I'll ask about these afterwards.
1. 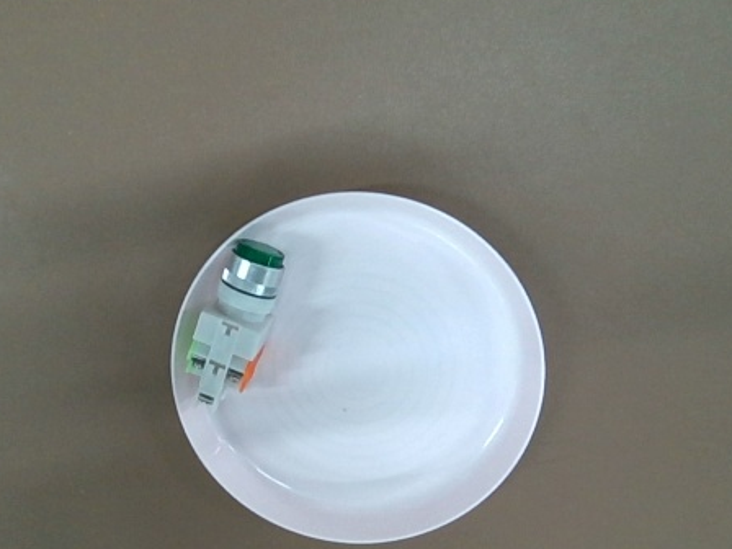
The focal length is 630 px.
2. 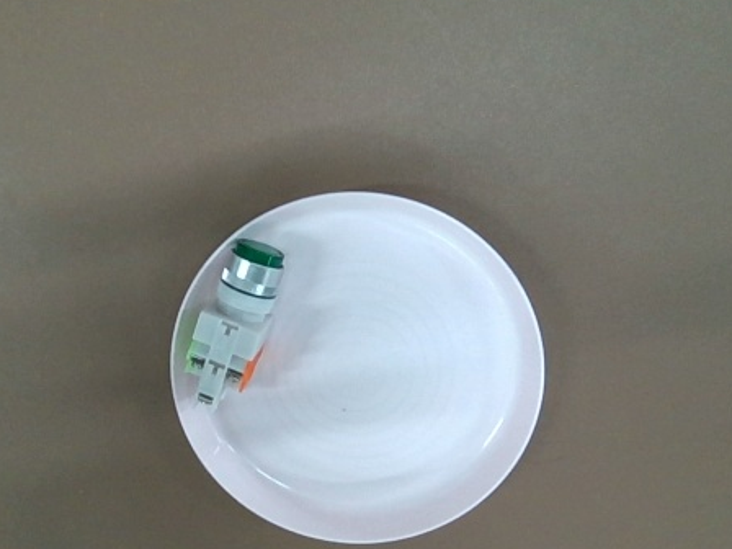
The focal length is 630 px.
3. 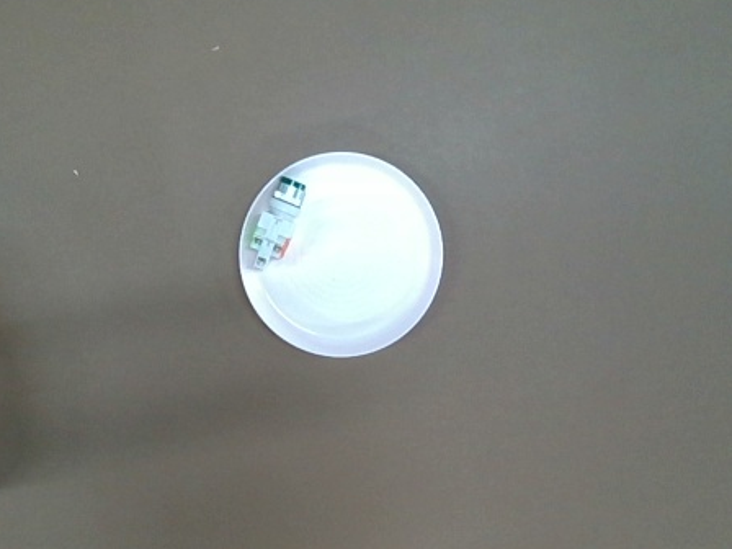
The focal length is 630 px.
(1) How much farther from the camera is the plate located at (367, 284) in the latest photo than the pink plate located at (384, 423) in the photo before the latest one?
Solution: 10.1 in.
